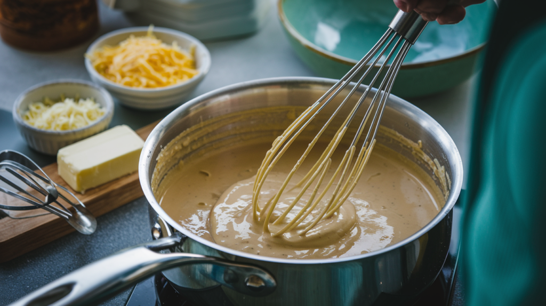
| depth of the white ceramic bowl at pixel column 152, row 93 | 60.4 centimetres |
| depth of the metal whisk at pixel column 344, row 172 | 42.6 centimetres |
| depth of the stick of butter at pixel column 99, row 158 | 52.1 centimetres |
| depth of the spot at pixel column 216, row 177 | 52.2 centimetres |
| depth of the spot at pixel column 359, row 20 | 72.2 centimetres |
